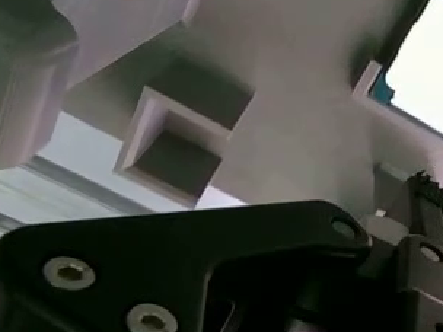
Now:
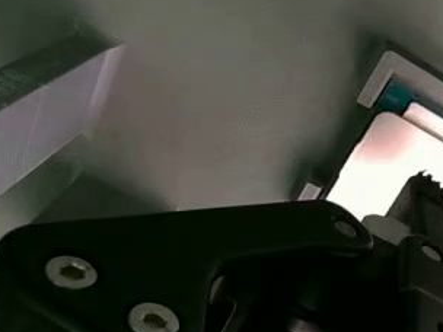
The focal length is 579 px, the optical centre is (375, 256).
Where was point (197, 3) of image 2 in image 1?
out of view
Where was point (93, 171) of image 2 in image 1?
[187, 56]
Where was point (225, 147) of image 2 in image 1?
[300, 34]
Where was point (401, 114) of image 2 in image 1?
out of view
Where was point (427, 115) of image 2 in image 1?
out of view
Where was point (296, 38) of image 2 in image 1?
out of view
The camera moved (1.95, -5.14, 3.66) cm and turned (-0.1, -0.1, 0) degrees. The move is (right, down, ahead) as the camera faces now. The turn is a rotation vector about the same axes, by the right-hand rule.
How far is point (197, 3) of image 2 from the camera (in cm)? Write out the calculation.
Match in image 1: out of view, so can't triangulate
Depth ≈ 16.3 cm
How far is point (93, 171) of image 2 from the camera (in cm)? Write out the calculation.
Match in image 1: (187, 56)
Lens distortion: small
With the camera's turn undone = (187, 56) rotated by (0.1, 0.1, 0) degrees = (188, 55)
Parallax in y = 55 - 171 = -116 px
Pixels from centre = 55 - 256 = -201 px
Depth = (focal length · move down - pixels from centre · move ahead) / parallax = (579 · (-5.14) - (-201) · 3.66) / (-116) = (-2976.06 - (-735.66)) / (-116) = -2240.4 / (-116) = 19.3 cm
